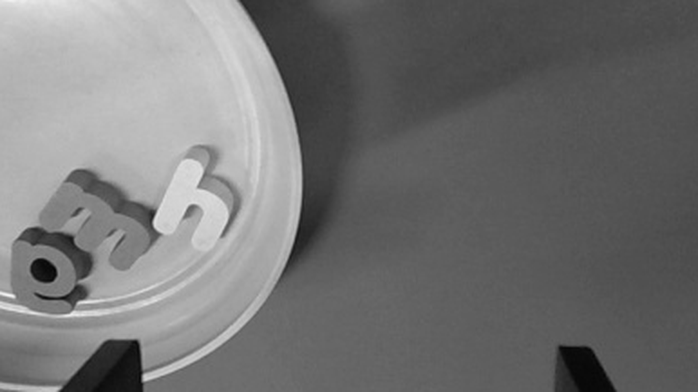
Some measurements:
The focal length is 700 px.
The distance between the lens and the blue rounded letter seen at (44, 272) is 25.9 cm.
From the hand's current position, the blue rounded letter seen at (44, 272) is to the left.
